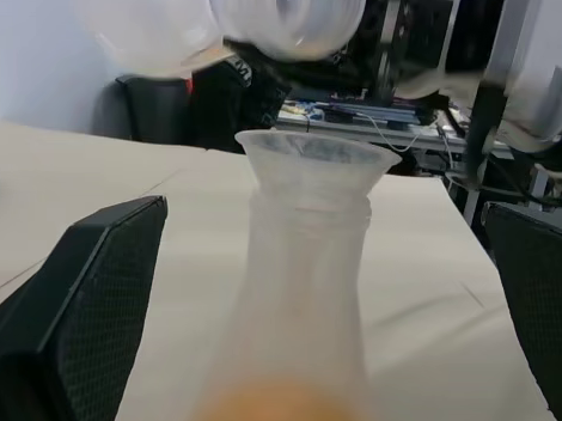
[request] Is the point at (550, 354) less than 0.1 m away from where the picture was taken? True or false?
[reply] True.
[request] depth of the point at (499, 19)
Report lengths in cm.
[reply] 19.1 cm.
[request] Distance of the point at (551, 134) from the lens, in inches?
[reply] 11.5 in.
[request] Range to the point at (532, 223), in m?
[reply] 0.082 m.
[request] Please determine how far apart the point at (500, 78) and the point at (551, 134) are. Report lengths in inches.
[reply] 4.8 in.
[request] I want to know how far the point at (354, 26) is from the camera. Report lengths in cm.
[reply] 17.5 cm.
